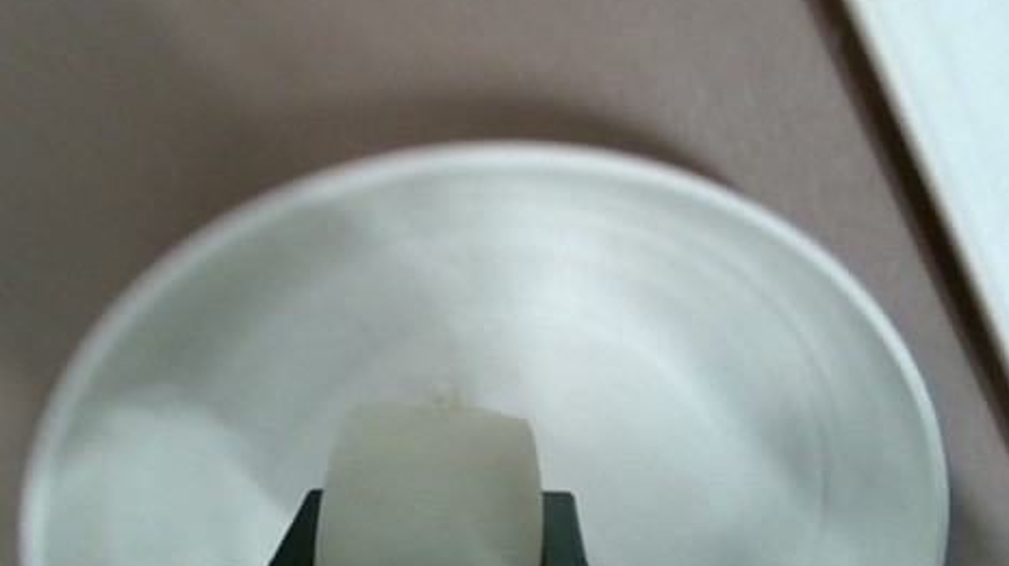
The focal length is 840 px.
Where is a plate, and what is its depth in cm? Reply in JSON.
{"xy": [727, 406], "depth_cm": 19.6}
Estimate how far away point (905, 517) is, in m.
0.196
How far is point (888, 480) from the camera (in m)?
0.194
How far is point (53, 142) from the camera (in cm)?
16.5
